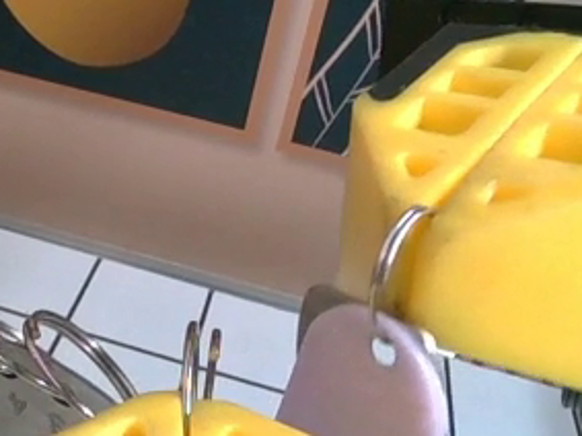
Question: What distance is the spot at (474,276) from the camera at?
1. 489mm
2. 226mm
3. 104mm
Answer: 3

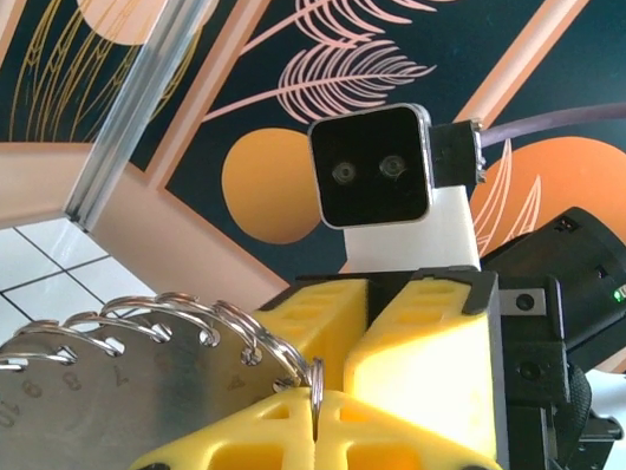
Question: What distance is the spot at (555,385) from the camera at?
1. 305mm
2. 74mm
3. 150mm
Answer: 3

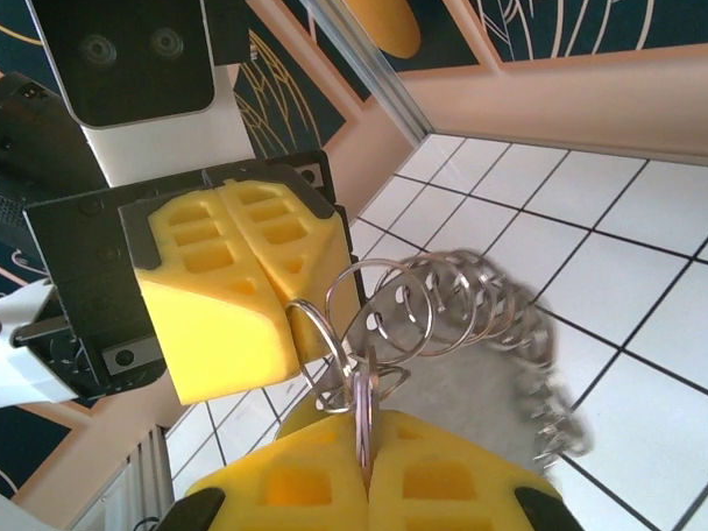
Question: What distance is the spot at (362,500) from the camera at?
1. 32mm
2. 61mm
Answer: 2

